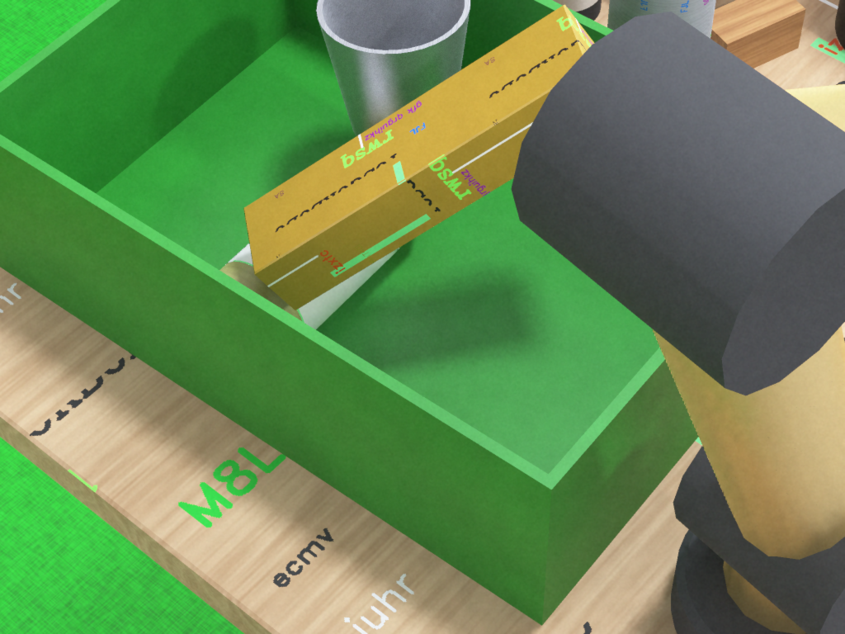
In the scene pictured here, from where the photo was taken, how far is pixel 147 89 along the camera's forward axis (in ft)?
3.450

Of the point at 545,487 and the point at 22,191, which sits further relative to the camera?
the point at 22,191

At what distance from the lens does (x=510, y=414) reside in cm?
95.5

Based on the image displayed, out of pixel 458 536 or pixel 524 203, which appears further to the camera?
pixel 458 536

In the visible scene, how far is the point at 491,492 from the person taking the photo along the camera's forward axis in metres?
0.823

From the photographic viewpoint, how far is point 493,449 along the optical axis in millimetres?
800

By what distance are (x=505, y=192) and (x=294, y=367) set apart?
0.236m

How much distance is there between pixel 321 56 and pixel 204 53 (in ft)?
0.276

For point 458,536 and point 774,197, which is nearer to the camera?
point 774,197

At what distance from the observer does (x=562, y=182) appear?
53.2cm

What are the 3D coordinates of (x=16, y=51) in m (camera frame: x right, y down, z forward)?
(-0.493, -0.322, 2.190)

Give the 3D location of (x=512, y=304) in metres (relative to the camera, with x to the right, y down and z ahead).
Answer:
(0.050, -0.007, 1.002)

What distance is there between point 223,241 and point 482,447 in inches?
11.47

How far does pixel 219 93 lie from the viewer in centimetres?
111.1

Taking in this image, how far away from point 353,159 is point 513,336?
0.494 ft

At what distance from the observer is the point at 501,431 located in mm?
948

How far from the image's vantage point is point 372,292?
39.74 inches
